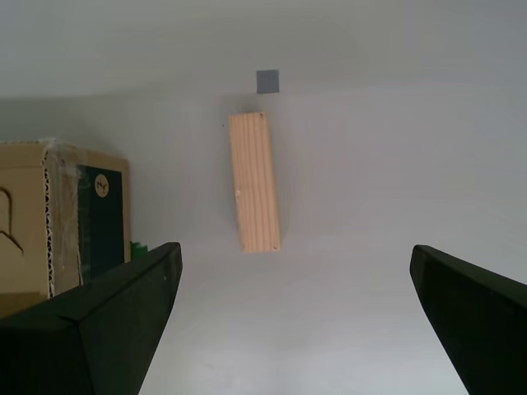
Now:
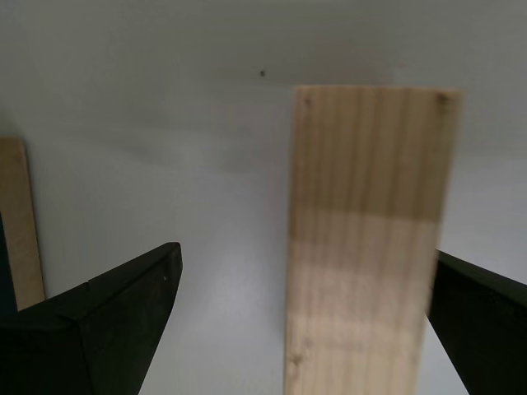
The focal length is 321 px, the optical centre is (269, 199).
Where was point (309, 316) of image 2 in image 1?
[240, 180]
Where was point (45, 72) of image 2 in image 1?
[140, 134]
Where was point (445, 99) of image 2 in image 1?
[262, 115]
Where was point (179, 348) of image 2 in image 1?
[196, 256]
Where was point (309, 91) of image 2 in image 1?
[232, 117]
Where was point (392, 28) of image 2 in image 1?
[267, 105]
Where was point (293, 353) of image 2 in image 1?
[237, 193]
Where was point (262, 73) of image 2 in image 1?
[224, 125]
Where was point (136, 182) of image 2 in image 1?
[176, 173]
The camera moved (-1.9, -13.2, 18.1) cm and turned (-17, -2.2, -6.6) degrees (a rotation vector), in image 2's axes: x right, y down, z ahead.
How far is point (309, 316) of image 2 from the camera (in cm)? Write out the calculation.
Same point in image 1: (240, 180)
Lens distortion: small
With the camera's turn undone = (240, 180) rotated by (17, 2.2, 6.6) degrees = (259, 77)
Shift in y = 77 - 316 = -239 px
Pixels from centre = 77 - 199 = -122 px
Depth = (focal length · move down - pixels from centre · move ahead) / shift = (321 · (-13.2) - (-122) · 18.1) / (-239) = (-4237.2 - (-2208.2)) / (-239) = -2029 / (-239) = 8.5 cm
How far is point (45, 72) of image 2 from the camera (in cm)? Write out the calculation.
Same point in image 1: (140, 134)
Lens distortion: small
With the camera's turn undone = (140, 134) rotated by (17, 2.2, 6.6) degrees = (155, 11)
Shift in x = 155 - 45 = 110 px
Pixels from centre = 155 - 269 = -114 px
Depth = (focal length · move right - pixels from centre · move ahead) / shift = (321 · (-1.9) - (-114) · 18.1) / 110 = (-609.9 - (-2063.4)) / 110 = 1453.5 / 110 = 13.2 cm
